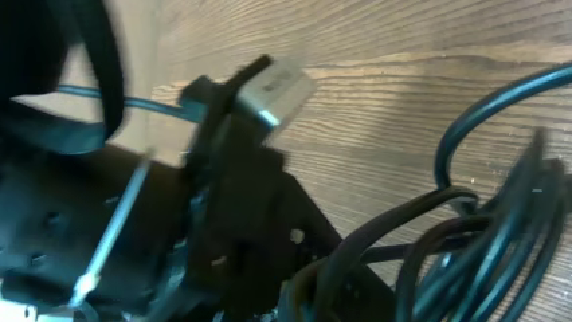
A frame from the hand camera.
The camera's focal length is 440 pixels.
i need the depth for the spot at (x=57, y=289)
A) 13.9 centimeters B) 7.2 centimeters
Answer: A
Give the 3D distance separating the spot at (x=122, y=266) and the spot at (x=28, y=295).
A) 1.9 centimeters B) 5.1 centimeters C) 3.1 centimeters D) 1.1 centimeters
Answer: C
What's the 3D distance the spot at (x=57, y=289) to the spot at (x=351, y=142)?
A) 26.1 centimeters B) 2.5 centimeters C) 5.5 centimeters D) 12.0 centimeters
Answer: A
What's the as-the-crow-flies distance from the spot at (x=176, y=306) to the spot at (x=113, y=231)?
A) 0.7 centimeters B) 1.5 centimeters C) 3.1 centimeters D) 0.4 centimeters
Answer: C
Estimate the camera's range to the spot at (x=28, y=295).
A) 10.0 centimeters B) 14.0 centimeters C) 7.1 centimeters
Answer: B
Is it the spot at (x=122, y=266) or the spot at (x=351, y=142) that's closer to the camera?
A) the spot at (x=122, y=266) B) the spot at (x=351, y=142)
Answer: A
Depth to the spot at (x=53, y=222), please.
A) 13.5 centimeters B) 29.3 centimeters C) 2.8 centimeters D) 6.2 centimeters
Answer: A
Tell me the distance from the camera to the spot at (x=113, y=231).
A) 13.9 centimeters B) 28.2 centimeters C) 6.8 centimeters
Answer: A
